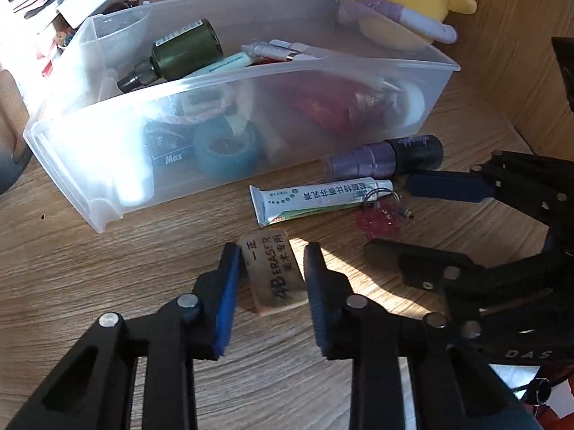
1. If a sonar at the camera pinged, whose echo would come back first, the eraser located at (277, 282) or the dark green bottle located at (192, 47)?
the eraser
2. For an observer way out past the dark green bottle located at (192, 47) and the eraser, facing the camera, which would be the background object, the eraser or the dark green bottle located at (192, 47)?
the eraser
